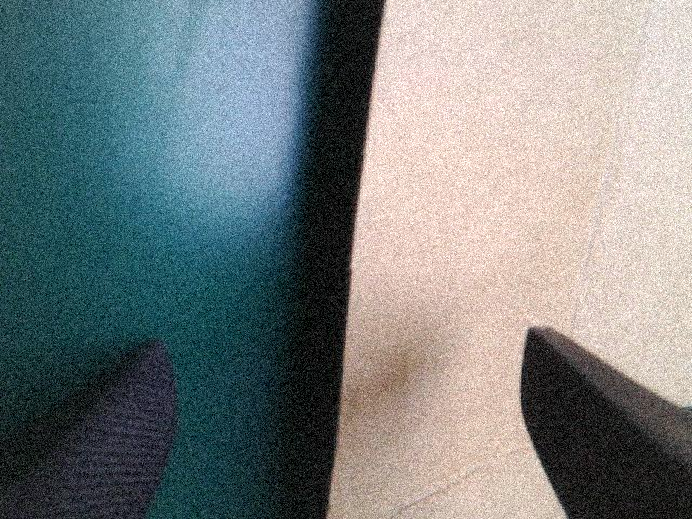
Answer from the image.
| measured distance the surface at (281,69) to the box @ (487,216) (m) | 0.064 |
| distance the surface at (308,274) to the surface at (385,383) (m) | 0.033 |
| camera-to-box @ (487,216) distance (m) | 0.139 |
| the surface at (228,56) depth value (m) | 0.112 |
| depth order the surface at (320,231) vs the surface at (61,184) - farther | surface at (320,231) |
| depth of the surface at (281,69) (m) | 0.117 |
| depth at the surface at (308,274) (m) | 0.131 |
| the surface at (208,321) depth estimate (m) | 0.123 |
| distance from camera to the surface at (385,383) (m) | 0.131 |
